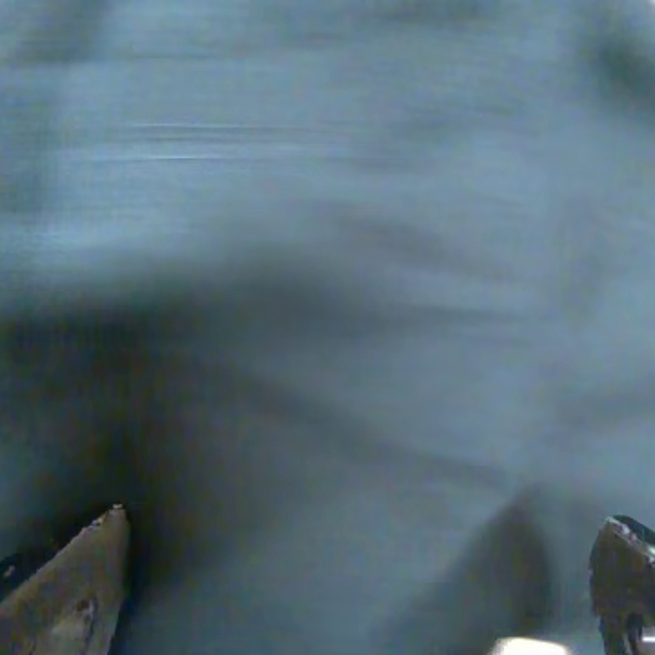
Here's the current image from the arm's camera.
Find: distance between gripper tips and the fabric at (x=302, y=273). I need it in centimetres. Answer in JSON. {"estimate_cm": 5.7}
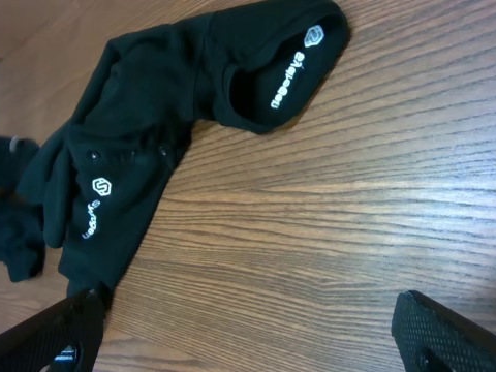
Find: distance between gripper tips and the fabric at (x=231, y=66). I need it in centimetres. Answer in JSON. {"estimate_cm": 24.4}
